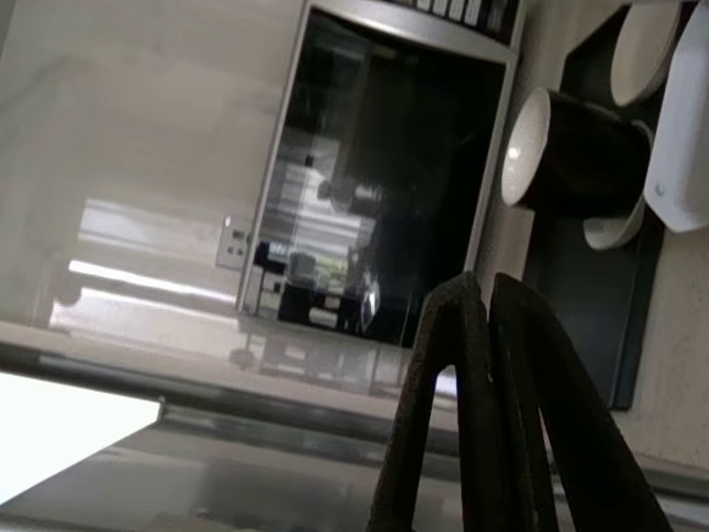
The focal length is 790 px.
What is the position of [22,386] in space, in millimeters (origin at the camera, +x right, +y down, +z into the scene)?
(-277, 102, 678)

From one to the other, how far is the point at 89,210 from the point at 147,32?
337 millimetres

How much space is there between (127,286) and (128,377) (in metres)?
0.72

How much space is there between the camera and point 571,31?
3.325 feet

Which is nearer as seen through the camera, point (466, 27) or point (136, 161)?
point (466, 27)

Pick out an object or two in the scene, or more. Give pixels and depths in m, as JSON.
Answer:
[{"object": "microwave", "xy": [386, 153], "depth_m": 1.032}]

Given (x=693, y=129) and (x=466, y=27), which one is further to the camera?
(x=466, y=27)

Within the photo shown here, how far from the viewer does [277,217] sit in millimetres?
1026

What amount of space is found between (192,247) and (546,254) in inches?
31.62

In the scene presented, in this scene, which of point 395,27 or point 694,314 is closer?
point 694,314

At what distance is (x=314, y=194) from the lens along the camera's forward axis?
1.03 m

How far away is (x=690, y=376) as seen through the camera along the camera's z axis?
51.3 centimetres

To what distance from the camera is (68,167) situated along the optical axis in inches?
56.13

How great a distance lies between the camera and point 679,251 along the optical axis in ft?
1.88

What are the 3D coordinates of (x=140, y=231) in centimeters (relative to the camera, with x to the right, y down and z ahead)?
(-37.3, -5.7, 143.5)

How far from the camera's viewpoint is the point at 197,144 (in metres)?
1.47

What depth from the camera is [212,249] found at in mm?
1452

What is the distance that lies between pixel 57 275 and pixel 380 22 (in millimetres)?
747
